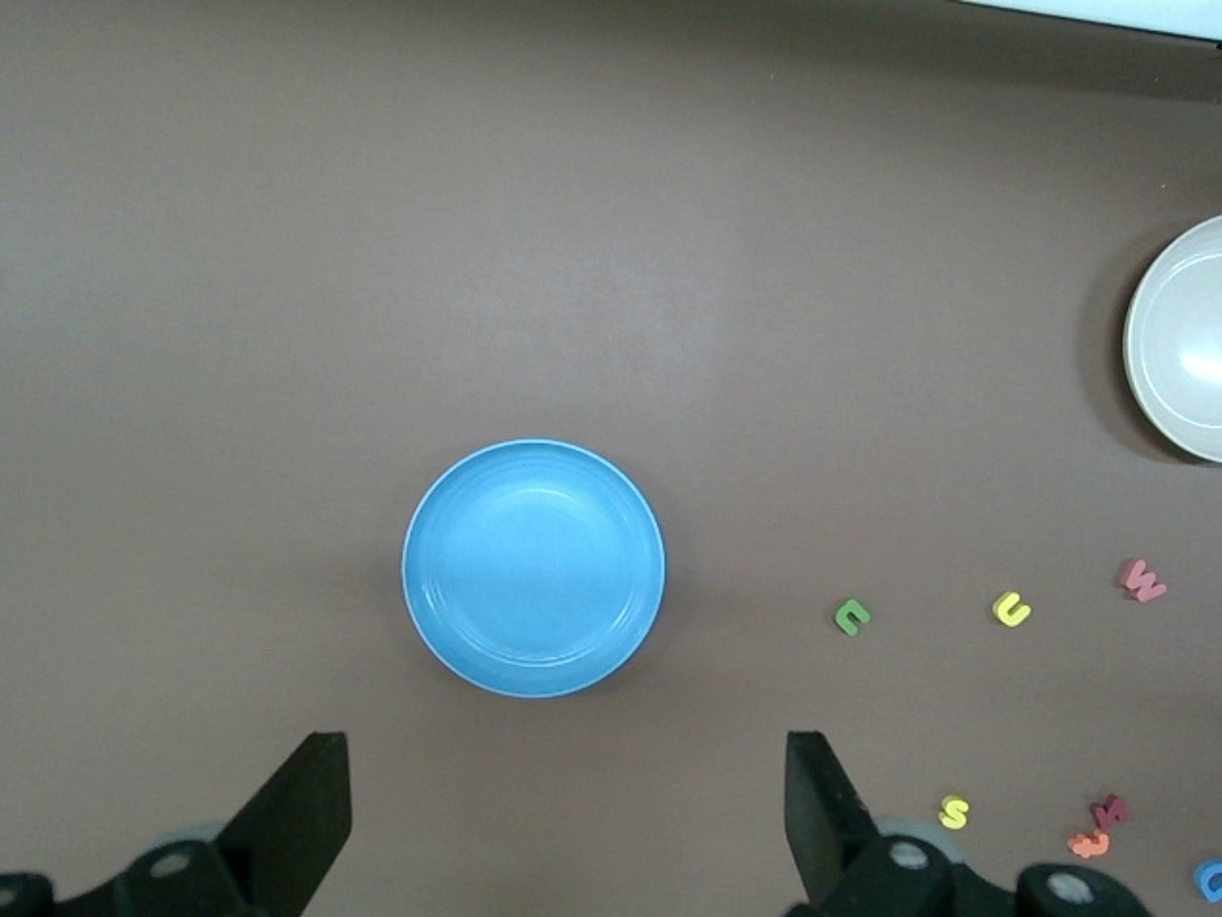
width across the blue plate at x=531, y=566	200 millimeters
